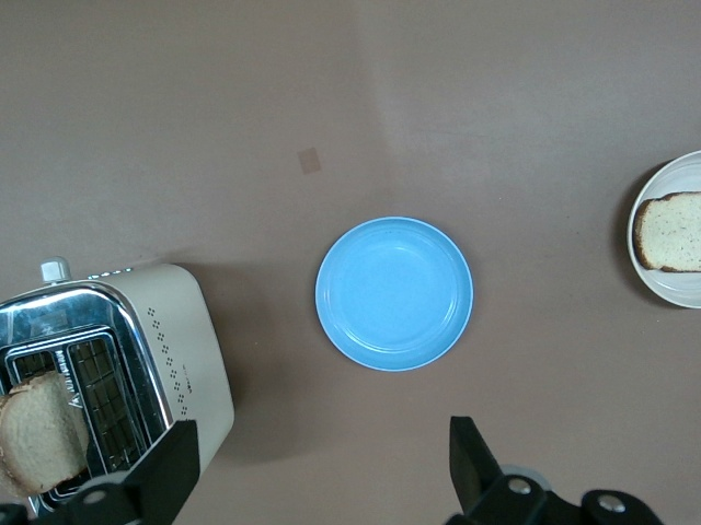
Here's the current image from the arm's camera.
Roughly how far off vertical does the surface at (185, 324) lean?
1 deg
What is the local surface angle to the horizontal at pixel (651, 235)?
2 deg
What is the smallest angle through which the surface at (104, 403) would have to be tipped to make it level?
57 deg
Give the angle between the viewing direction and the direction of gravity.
6 deg
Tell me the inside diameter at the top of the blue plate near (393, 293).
7.3 in
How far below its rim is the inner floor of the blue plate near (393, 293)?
0.5 in
